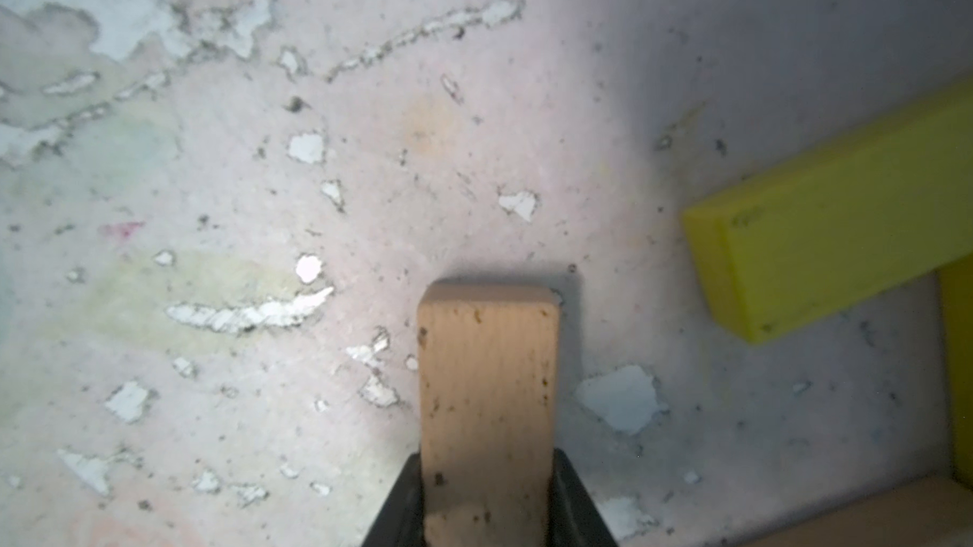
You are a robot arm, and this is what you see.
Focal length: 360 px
Input: Sideways, where's the yellow block located at column 865, row 212 compared to the fingertips in centimetres?
Output: Right: 7.4 cm.
Input: What is the full left/right, up/down, forward/back move of the jaws toward the tan plank located at column 488, row 328 in centimetres?
Output: Right: 0.2 cm, up: 4.4 cm, back: 0.3 cm.
Input: distance camera the yellow block located at column 865, row 212
(in centimetres)
Output: 6.9 cm.
